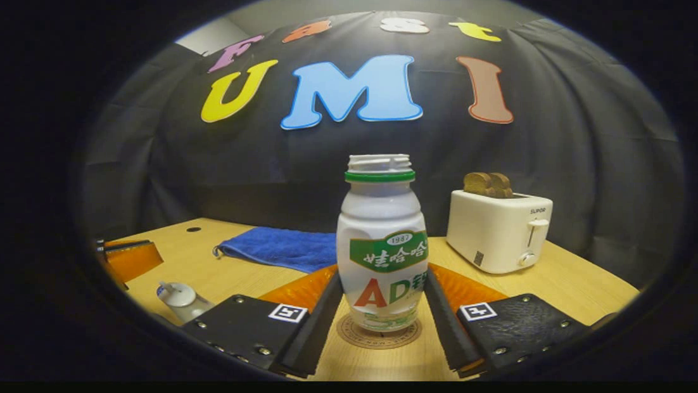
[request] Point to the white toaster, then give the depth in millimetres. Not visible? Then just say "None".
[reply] 499,231, 217 millimetres
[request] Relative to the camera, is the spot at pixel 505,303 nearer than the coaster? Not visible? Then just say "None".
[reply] yep
